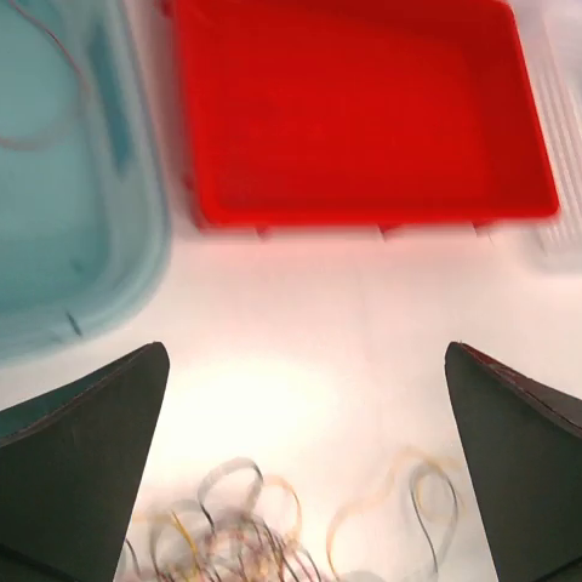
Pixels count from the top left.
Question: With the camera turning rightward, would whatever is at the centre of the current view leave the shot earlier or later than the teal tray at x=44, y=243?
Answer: Later

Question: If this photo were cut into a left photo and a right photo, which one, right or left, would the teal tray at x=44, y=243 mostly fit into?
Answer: Left

